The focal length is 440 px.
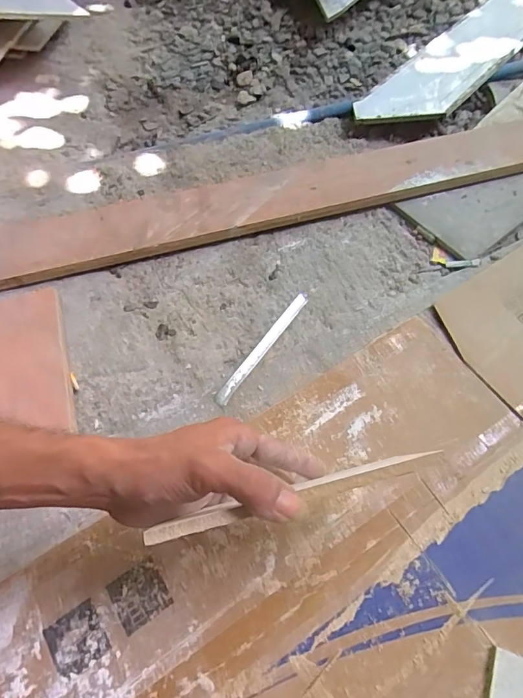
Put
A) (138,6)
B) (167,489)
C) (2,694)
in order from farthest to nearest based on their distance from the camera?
(138,6) → (2,694) → (167,489)

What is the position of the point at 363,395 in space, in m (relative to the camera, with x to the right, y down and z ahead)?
(0.112, 0.052, 0.487)

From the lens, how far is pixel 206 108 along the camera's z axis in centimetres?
79.6

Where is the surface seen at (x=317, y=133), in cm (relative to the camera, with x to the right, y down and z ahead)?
(9.1, -35.2, 72.3)

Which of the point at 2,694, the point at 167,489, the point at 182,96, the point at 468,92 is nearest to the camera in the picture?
the point at 167,489

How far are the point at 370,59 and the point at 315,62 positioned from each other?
0.106 metres

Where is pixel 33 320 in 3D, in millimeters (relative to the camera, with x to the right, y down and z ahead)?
(-274, -34, 531)

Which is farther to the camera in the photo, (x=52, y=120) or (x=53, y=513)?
(x=52, y=120)

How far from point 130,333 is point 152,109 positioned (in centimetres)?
49.4

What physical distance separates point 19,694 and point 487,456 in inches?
18.83

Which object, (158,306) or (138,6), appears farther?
(138,6)

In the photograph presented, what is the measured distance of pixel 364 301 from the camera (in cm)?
56.4

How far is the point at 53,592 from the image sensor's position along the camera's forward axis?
16.08 inches

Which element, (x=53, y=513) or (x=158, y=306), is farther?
(x=158, y=306)

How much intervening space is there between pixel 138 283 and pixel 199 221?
117 mm

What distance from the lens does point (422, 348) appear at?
1.668ft

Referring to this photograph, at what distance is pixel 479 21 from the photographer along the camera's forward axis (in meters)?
0.848

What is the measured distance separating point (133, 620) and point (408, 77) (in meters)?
0.868

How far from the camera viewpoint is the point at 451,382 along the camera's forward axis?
49.0cm

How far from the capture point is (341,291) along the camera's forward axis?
1.895 feet

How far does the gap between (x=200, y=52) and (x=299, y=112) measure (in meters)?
0.301

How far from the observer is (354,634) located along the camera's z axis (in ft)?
1.265

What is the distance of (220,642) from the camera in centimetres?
38.7
